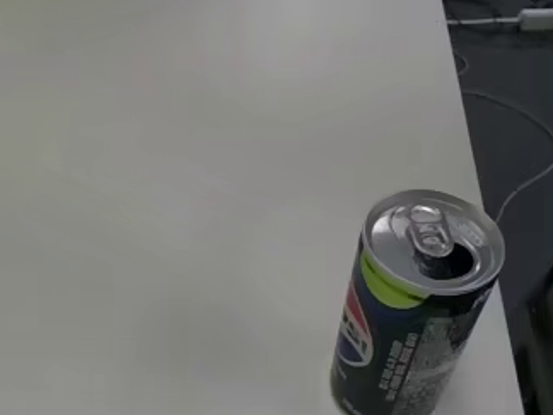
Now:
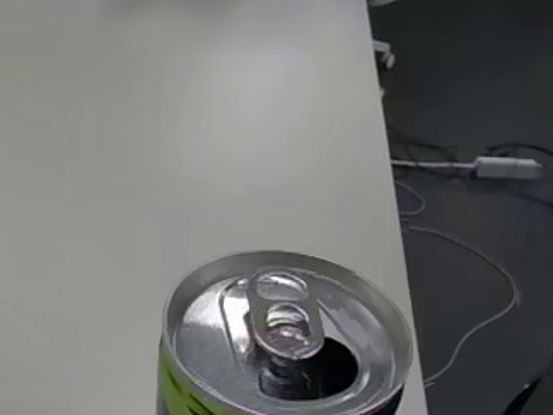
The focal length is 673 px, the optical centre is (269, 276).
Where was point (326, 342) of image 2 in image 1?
[455, 245]
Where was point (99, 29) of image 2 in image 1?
out of view
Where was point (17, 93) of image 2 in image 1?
[135, 28]
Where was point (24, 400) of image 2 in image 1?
[219, 284]
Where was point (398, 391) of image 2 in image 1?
[498, 271]
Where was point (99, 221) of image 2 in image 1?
[233, 142]
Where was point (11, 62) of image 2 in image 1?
out of view
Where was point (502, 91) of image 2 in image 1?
out of view
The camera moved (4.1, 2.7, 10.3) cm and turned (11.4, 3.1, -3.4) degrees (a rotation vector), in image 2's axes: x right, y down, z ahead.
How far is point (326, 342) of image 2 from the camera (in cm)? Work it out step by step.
Match in image 1: (455, 245)
Lens distortion: small
With the camera's turn undone = (455, 245) rotated by (-11.4, -3.1, 3.4) degrees = (416, 389)
Parallax in x = 416 - 326 = 90 px
Pixels from centre = 416 - 269 = 147 px
Depth = (focal length * move right - pixels from centre * move ahead) / parallax = (673 * 4.1 - 147 * 10.3) / 90 = (2759.3 - 1514.1) / 90 = 1245.2 / 90 = 13.8 cm
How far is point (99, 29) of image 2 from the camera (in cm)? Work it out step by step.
Match in image 1: out of view, so can't triangulate
Estimated depth ~ 55.2 cm
